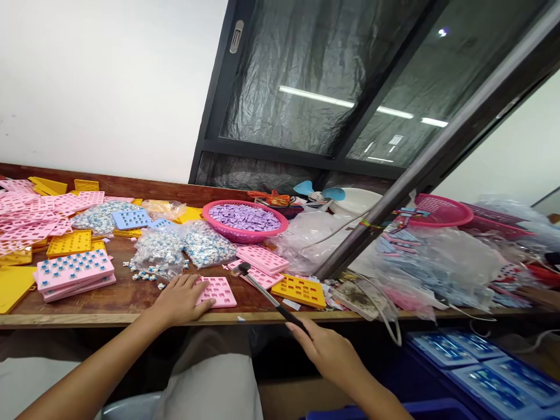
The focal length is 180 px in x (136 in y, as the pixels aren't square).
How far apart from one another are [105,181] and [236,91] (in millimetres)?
853

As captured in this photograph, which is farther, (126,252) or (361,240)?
(361,240)

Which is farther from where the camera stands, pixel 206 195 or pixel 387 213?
pixel 206 195

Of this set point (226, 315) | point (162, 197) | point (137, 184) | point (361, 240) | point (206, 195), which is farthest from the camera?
point (206, 195)

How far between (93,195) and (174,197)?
372 millimetres

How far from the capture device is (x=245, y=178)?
1.073m

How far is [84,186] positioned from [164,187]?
1.264 ft

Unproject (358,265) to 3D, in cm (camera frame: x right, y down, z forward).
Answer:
(22.7, 23.6, 74.5)

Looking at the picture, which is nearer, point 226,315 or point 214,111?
point 226,315

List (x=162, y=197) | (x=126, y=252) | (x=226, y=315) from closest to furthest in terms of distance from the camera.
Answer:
(x=226, y=315) → (x=126, y=252) → (x=162, y=197)

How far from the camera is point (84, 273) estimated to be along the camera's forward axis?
27.4 cm

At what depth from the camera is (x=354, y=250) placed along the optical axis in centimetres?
65.4

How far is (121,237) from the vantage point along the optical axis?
48.9 cm

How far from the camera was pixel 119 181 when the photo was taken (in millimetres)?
661

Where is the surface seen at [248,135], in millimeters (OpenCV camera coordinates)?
(-152, -509, 974)

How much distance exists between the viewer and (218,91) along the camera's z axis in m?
0.740

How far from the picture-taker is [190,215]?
2.512 feet

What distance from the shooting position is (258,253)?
2.130 ft

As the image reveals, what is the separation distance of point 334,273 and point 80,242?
0.813m

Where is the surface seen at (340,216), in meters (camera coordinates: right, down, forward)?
(0.272, 0.041, 1.127)

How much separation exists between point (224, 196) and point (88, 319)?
0.805 meters

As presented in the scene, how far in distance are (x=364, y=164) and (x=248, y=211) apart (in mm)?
831

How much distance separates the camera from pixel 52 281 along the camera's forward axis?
226 millimetres
